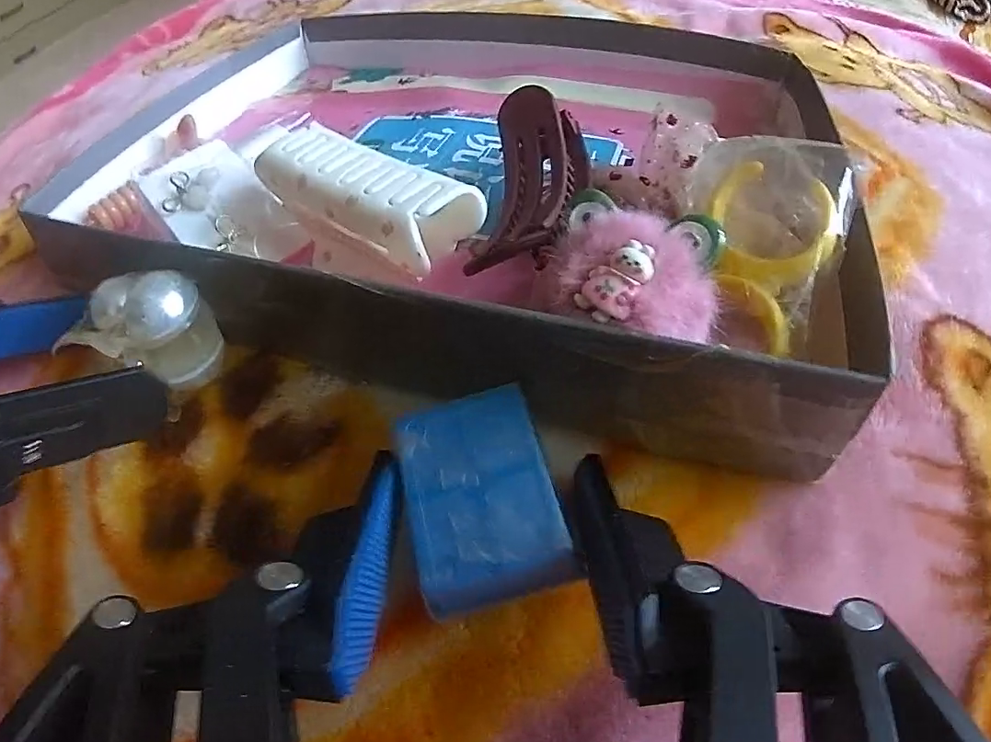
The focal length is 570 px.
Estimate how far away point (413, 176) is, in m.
0.153
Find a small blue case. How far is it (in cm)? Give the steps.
Location: (489, 537)
Opposite edges: (408, 522), (551, 480)
Span in the image = √((551 - 408)² + (522 - 480)²) = 149 px
True span ≈ 2.9 cm
Distance = focal length × true span / span in the image = 570 × 2.9 / 149 = 11.1 cm
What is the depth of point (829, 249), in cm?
12.2
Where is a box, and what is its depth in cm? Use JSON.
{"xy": [755, 413], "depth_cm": 10.8}
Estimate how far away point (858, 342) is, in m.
0.110
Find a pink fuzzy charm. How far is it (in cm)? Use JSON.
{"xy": [622, 268], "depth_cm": 10.9}
